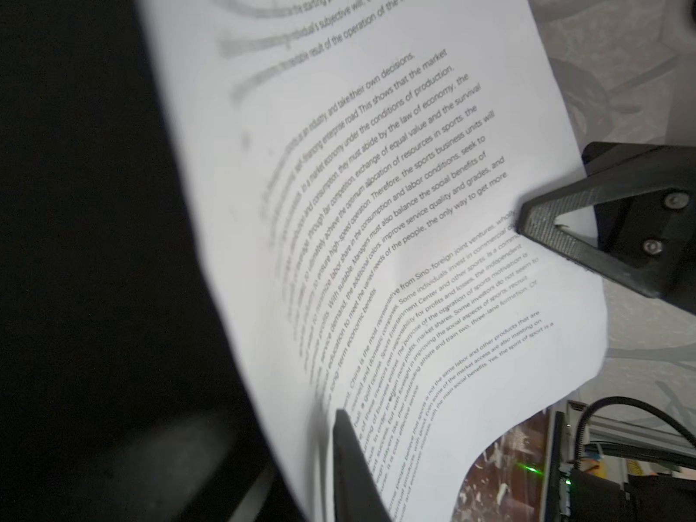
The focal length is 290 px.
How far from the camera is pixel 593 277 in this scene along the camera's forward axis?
174mm

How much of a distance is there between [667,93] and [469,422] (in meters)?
0.510

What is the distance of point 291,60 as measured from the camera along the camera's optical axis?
8.9 centimetres

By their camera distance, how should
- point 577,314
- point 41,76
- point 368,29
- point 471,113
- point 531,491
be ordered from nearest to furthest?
point 41,76
point 368,29
point 471,113
point 577,314
point 531,491

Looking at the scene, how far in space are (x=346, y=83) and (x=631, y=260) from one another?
0.164 m

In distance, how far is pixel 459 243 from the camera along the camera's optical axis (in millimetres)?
152

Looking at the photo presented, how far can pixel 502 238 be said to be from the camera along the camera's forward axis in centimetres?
15.6

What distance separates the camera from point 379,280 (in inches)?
5.32

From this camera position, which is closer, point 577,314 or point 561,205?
point 561,205

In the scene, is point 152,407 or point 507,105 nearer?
point 152,407

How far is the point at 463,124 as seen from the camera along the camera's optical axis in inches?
5.27

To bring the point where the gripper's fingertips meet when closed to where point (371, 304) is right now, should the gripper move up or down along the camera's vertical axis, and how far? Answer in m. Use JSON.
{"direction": "up", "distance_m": 0.032}

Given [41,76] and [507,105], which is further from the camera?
[507,105]

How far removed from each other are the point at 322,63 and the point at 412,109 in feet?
0.143

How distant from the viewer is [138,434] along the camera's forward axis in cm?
6.5

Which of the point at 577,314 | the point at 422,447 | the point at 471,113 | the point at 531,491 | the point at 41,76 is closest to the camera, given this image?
the point at 41,76

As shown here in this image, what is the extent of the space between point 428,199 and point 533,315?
9.6 cm

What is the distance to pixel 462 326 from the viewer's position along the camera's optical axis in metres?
0.166

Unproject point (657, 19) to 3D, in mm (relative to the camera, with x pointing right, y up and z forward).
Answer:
(377, 277, 391)

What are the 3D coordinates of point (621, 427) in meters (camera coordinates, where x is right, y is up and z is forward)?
(0.580, -0.331, 0.677)

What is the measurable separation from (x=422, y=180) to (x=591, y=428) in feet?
2.744

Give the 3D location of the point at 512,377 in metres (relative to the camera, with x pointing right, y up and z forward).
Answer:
(0.099, -0.066, 0.188)

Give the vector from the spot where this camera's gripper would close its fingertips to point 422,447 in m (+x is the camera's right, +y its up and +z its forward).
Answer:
(0.047, -0.040, 0.063)

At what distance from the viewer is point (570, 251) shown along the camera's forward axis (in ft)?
0.505

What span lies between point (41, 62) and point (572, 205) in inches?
7.47

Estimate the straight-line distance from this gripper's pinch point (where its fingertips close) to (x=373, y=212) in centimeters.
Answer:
8.0

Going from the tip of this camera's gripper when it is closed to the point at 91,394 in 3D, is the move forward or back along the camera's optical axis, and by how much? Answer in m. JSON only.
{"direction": "back", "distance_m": 0.035}
